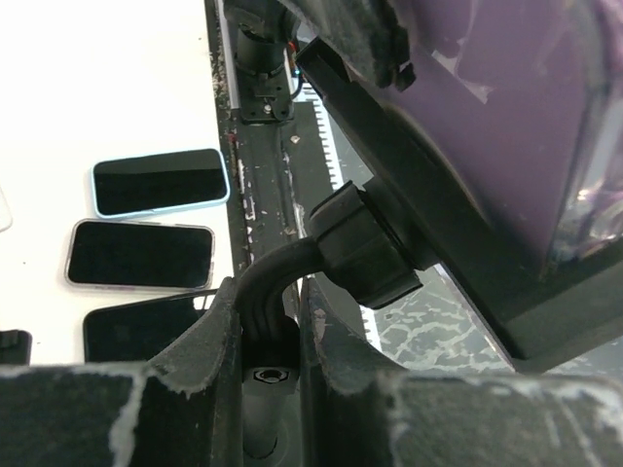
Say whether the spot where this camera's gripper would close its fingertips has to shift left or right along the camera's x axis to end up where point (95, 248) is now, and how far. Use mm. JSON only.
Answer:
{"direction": "left", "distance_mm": 214}

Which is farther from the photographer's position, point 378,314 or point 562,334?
point 378,314

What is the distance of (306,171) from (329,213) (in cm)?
44.8

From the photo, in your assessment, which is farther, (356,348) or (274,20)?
(274,20)

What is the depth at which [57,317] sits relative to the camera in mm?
401

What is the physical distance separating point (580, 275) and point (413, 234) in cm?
3.0

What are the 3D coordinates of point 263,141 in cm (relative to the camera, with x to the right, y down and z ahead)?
(-6.2, -11.7, 53.2)

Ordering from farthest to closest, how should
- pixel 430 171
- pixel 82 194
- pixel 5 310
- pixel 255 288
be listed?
pixel 82 194, pixel 5 310, pixel 255 288, pixel 430 171

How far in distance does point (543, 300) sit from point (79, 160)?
0.510 meters

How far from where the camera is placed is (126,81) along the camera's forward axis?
0.526 m

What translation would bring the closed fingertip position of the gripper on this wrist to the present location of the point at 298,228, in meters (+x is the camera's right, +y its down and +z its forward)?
(-0.003, -0.025, 0.347)

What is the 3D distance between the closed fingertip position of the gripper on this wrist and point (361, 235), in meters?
0.074

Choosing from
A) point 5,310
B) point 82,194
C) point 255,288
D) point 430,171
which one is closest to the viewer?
point 430,171

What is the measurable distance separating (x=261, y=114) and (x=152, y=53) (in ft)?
0.578

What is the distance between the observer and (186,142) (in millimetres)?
509

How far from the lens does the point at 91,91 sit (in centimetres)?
50.9

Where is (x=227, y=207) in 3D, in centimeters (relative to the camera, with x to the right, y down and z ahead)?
(-9.9, -3.0, 48.8)

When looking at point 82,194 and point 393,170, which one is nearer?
point 393,170

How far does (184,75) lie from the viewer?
549 mm

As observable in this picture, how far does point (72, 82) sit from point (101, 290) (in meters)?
0.279

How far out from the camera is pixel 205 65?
1.843 feet

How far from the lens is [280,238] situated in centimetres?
48.7

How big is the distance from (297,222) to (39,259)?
28.2 cm

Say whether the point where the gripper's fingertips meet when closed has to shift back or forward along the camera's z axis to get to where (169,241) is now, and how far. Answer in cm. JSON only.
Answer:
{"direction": "forward", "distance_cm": 29.9}

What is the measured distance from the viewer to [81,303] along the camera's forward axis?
0.411 metres

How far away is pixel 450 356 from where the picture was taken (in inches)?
18.60

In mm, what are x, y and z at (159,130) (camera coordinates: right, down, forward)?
(-189, -127, 508)
